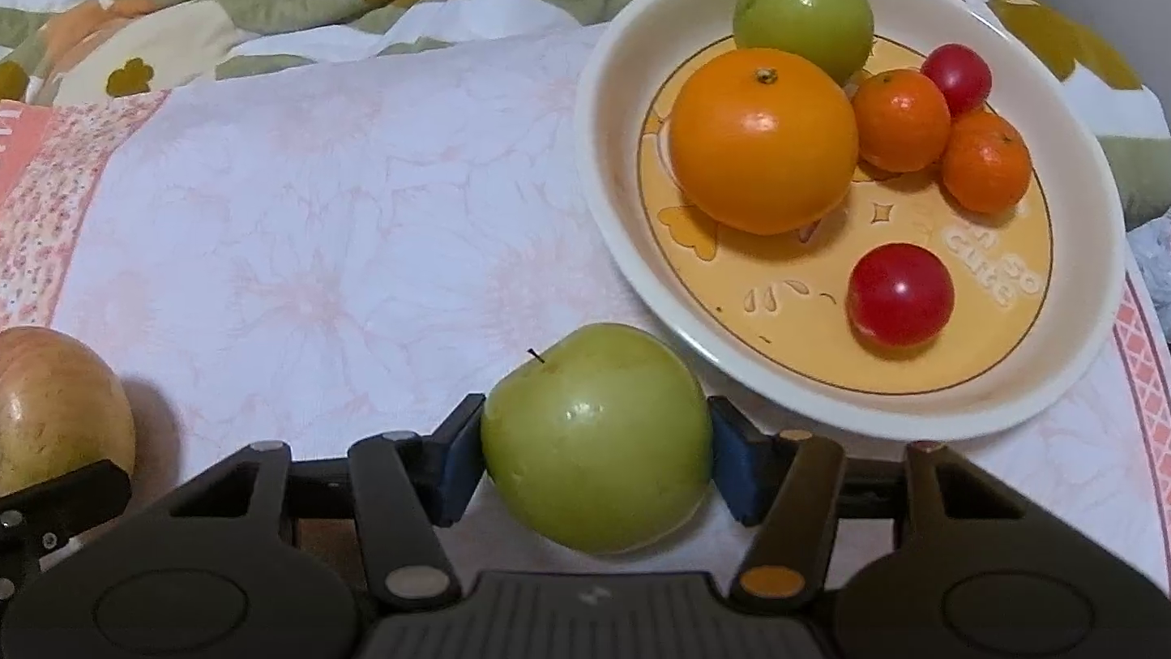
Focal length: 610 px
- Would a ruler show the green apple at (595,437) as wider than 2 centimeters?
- yes
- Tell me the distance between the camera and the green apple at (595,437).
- Maybe 10.9 centimeters.
